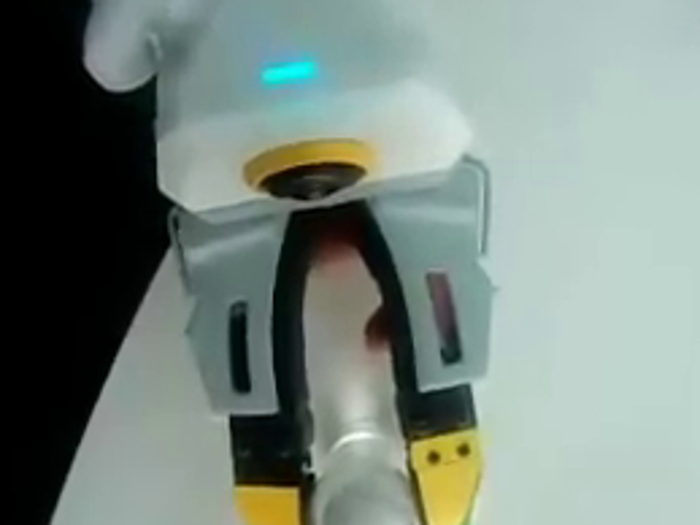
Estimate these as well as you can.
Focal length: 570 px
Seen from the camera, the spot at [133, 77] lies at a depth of 0.12 metres.
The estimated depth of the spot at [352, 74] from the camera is 0.10 metres.
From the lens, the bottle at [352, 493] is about 0.16 metres away.
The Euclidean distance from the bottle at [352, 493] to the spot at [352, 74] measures 0.12 metres.
